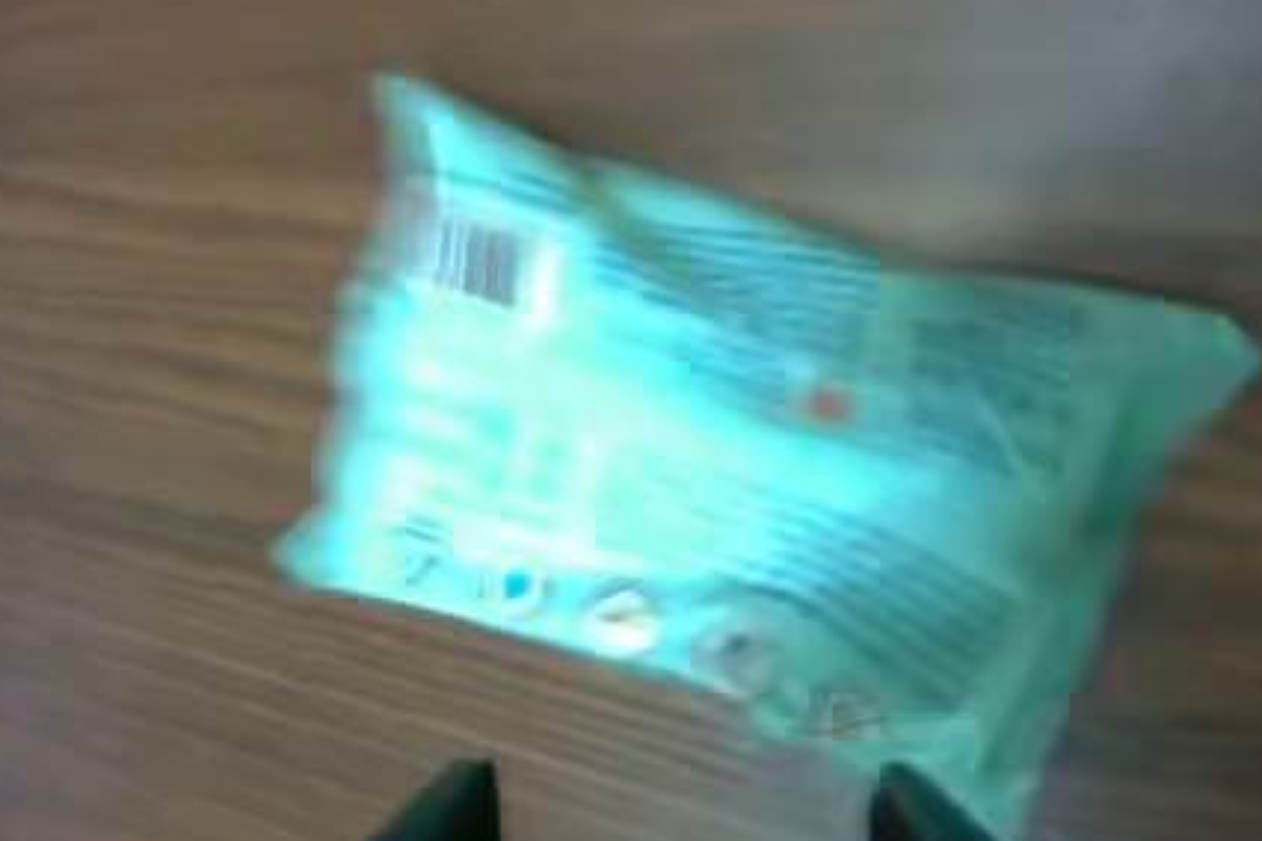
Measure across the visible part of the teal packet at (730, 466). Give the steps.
Real size ≈ 14.4 cm
Edge pixels: (331, 350), (1116, 579)
Size in the image = √((1116 - 331)² + (579 - 350)²) = 818 px
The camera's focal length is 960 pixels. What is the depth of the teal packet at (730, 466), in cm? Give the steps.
Depth = focal length · real size / size in the image = 960 · 14.4 / 818 = 16.9 cm
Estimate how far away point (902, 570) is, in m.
0.150
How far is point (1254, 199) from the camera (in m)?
0.125
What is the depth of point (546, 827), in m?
0.190
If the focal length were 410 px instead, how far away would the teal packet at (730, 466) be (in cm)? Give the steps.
Depth = focal length · real size / size in the image = 410 · 14.4 / 818 = 7.2 cm
